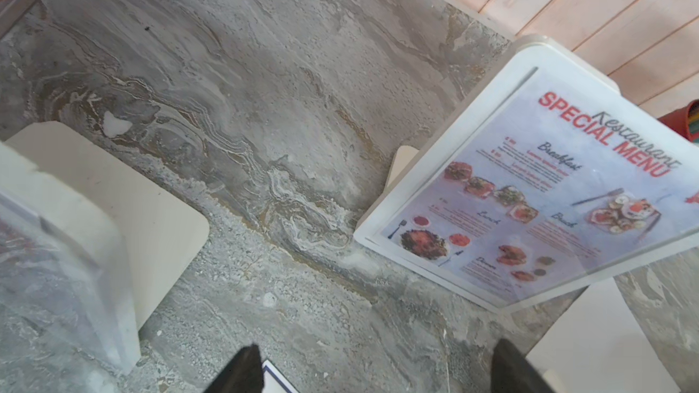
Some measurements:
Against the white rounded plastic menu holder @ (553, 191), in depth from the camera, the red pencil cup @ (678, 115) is farther.
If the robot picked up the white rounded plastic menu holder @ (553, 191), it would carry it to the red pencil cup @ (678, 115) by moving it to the right in the frame.
